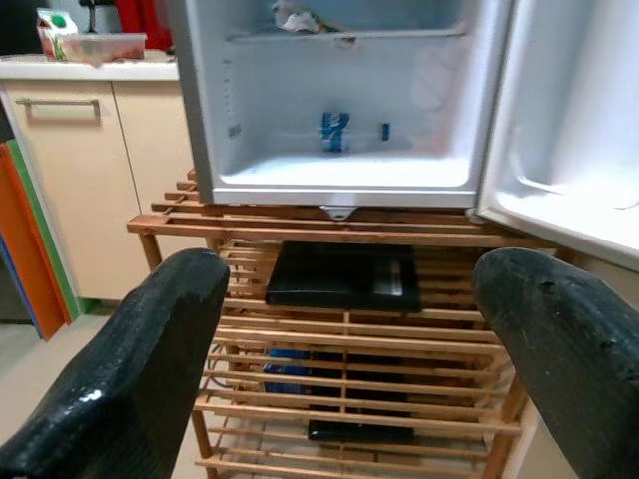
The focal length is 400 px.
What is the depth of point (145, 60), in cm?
96.5
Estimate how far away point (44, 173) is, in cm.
109.4
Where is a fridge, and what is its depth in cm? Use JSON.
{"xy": [339, 99], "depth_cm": 69.5}
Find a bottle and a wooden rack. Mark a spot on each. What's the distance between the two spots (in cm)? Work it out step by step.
Bottle: pixel (333, 132), depth ≈ 67.9 cm
Wooden rack: pixel (339, 235), depth ≈ 53.2 cm
Difference in the image plane ≈ 17.3 cm
Depth difference = 67.9 - 53.2 = 14.7 cm
Straight-line distance = √(difference in the image plane² + depth difference²) = √(17.3² + 14.7²) = 22.7 cm
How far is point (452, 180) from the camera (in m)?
0.570
